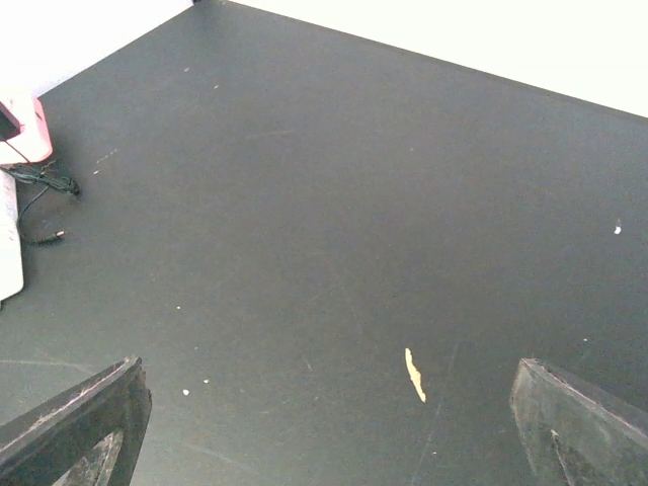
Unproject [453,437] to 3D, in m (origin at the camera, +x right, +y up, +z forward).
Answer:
(0.090, -0.131, 0.266)

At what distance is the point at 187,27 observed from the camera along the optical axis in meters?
0.709

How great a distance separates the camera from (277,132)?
48.8cm

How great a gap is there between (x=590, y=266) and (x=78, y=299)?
1.530ft

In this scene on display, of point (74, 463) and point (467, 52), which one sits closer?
point (74, 463)

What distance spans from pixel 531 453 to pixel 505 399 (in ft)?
0.695

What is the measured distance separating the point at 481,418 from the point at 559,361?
0.072 meters

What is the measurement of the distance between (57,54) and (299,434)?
0.746 meters

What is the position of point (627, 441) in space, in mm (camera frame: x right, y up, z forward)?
(48, -31, 61)

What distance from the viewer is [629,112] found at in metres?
0.413

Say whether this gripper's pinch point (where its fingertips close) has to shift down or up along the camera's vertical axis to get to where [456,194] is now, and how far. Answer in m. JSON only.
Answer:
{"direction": "up", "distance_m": 0.081}

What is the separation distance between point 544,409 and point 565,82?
0.475m

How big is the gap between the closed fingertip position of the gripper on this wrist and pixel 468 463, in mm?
216

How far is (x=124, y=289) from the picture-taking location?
0.386 metres

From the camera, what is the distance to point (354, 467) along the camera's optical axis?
26.6 cm

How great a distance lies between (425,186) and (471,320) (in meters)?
0.147

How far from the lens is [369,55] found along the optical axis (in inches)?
21.88

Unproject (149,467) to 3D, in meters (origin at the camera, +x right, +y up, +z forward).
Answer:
(-0.125, -0.163, 0.287)

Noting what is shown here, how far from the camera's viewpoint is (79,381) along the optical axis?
337mm

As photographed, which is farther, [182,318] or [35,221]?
[35,221]

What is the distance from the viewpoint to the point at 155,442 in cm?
29.6

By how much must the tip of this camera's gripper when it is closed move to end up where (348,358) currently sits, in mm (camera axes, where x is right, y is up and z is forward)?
(20, -56, 214)

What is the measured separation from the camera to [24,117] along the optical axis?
19.47 inches

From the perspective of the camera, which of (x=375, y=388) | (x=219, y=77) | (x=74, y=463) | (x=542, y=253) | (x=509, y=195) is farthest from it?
(x=219, y=77)

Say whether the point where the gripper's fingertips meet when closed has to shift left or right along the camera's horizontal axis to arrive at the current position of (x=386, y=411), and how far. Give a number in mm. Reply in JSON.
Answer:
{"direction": "right", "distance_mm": 45}

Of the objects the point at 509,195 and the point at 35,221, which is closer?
the point at 509,195

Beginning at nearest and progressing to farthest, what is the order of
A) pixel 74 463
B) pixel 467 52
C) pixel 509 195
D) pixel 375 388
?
pixel 74 463 < pixel 375 388 < pixel 509 195 < pixel 467 52
